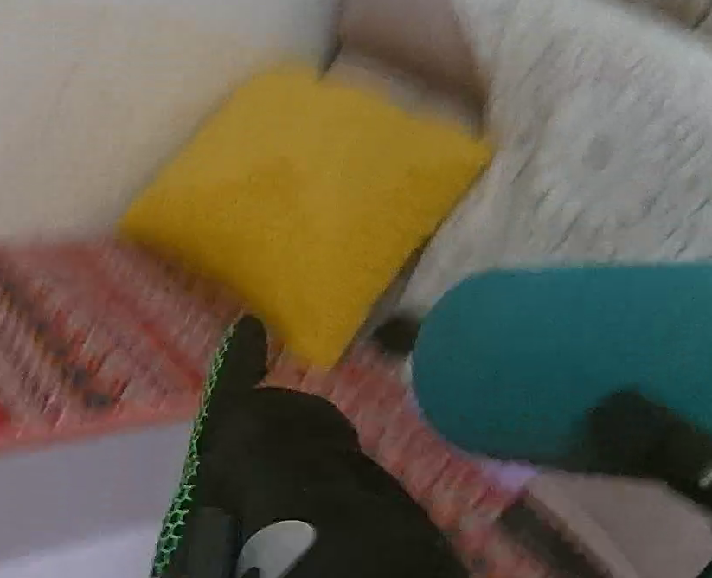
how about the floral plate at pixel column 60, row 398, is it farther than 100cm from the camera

I don't see a floral plate.

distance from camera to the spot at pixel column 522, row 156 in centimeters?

74cm from the camera.

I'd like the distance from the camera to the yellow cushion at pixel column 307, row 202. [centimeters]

I'd say 76cm.

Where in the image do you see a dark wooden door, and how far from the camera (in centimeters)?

There isn't a dark wooden door in this view.

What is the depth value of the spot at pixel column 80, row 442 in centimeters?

33cm, roughly.

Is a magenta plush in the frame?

no

